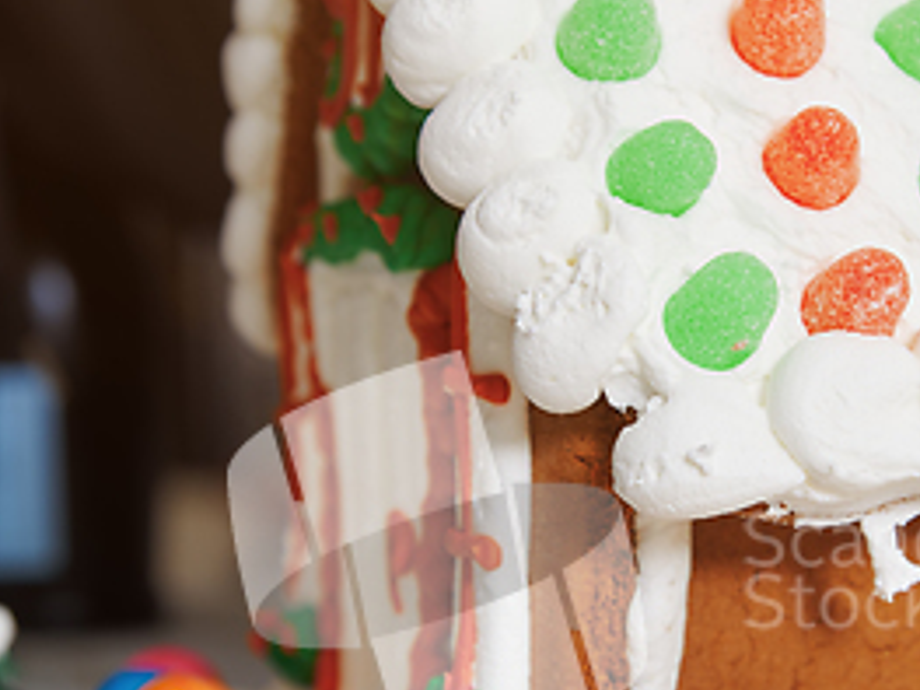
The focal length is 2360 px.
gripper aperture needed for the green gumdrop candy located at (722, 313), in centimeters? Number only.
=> 1.9
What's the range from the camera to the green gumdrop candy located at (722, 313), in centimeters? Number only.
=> 36.5
